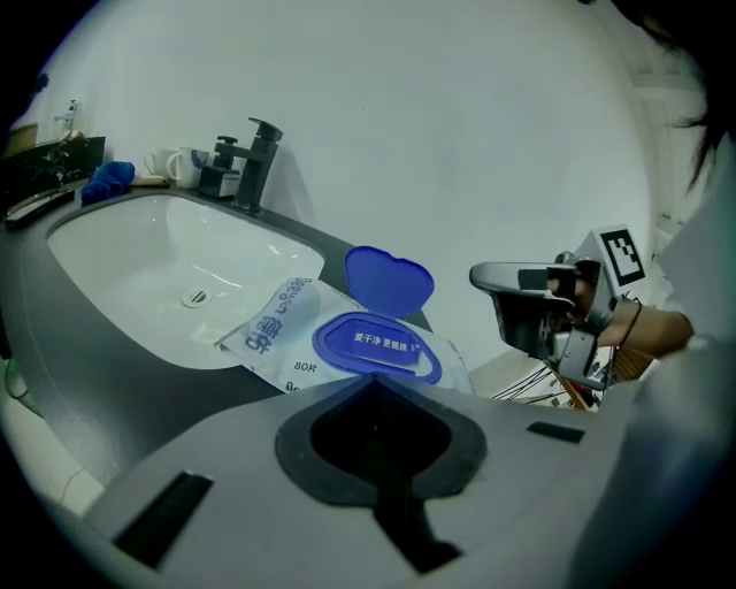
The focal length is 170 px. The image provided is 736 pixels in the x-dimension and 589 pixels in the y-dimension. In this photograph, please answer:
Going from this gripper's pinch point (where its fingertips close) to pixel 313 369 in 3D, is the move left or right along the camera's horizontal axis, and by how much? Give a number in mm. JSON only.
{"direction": "left", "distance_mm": 43}

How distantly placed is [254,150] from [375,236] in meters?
0.332

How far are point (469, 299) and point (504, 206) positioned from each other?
318 millimetres

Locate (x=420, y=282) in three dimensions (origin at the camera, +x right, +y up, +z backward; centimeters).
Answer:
(6.0, 1.3, -19.9)

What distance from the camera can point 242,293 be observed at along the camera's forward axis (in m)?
0.274

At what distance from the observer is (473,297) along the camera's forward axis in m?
0.550

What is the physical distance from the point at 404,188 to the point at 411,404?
1.392 feet

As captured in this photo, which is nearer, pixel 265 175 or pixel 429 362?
pixel 429 362

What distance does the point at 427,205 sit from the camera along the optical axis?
388 millimetres

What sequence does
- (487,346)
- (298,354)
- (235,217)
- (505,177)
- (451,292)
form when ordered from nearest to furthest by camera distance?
(298,354) → (235,217) → (505,177) → (451,292) → (487,346)

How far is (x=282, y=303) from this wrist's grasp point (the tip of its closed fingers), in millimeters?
94

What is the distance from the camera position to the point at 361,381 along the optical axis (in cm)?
9.6

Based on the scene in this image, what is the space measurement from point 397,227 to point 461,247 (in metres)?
0.199

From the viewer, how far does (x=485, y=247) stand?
45.2 centimetres

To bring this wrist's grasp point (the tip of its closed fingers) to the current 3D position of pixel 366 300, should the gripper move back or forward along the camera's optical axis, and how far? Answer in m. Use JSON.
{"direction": "forward", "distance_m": 0.077}

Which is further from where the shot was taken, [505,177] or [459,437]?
[505,177]

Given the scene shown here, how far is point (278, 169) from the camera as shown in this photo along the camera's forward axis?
0.323 m

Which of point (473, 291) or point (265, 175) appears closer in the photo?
point (265, 175)

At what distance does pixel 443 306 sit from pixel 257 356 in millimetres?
572

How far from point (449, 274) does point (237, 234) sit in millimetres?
552

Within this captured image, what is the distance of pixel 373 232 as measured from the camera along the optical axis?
1.388 feet

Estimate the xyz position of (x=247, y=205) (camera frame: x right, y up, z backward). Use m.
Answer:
(-0.258, 0.188, -0.302)

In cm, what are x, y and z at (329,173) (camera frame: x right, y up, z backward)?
(-9.0, 27.2, -34.0)

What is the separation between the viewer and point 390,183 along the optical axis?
36.0 cm

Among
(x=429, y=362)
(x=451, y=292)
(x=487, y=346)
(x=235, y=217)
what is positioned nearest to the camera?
(x=429, y=362)

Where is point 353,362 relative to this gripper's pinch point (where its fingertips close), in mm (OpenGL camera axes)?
(-19, 5, -5)

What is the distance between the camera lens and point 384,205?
38.7cm
